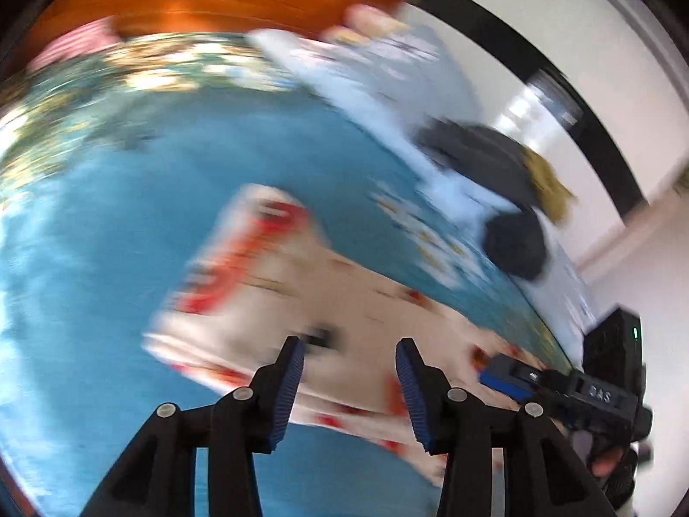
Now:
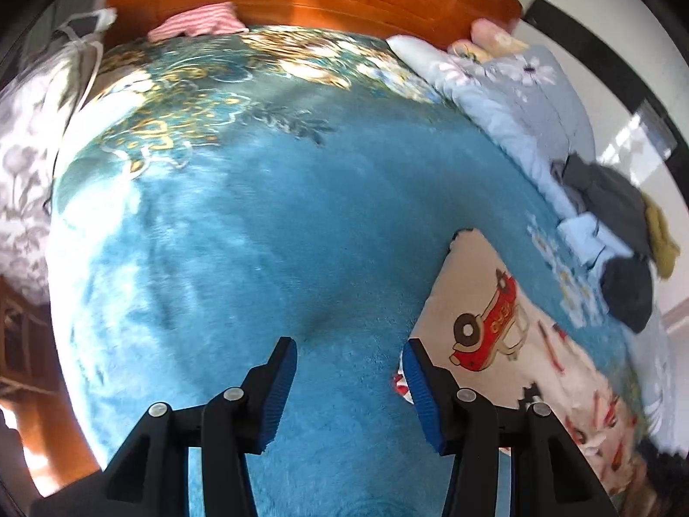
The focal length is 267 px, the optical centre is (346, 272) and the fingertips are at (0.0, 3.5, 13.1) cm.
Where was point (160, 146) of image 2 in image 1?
[20, 183]
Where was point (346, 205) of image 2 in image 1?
[154, 206]
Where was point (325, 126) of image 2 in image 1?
[153, 134]
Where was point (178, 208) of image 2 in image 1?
[26, 238]
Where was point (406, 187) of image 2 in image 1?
[226, 177]
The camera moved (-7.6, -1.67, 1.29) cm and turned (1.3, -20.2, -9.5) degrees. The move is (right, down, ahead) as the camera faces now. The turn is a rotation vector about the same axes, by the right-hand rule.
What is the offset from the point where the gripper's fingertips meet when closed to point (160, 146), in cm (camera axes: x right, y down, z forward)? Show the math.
Match in image 1: (20, 183)
Lens distortion: too large to triangulate
Estimated depth ≈ 16.2 cm
Right of the camera ≈ -15.4 cm
Down from the camera ≈ -10.5 cm
Offset = (right, down, depth) - fingertips = (-15.4, -10.5, 16.2) - (0.0, 3.5, 13.1) = (-15.4, -14.0, 3.1) cm
Would closing now pinch that exact spot? no
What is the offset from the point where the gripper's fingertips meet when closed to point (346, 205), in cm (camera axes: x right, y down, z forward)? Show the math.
Match in image 1: (154, 206)
Lens distortion: too large to triangulate
Estimated depth ≈ 19.6 cm
Right of the camera ≈ -0.1 cm
Down from the camera ≈ -5.1 cm
Offset = (right, down, depth) - fingertips = (-0.1, -5.1, 19.6) - (0.0, 3.5, 13.1) = (-0.1, -8.6, 6.5) cm
Would closing now pinch that exact spot? no
